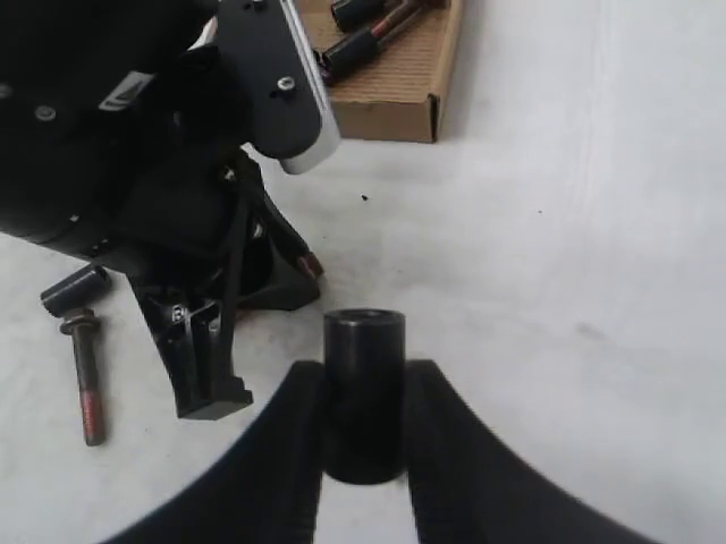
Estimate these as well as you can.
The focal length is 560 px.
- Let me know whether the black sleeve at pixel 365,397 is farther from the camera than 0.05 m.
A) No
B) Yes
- B) Yes
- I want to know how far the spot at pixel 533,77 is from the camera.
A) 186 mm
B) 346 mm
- B) 346 mm
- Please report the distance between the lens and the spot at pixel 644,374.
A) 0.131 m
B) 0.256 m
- B) 0.256 m
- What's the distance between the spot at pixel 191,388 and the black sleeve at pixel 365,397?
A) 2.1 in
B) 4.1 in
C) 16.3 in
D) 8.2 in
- B) 4.1 in
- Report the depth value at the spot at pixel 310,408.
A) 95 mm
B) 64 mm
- A) 95 mm
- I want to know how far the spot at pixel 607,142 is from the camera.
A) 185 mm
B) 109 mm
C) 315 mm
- C) 315 mm
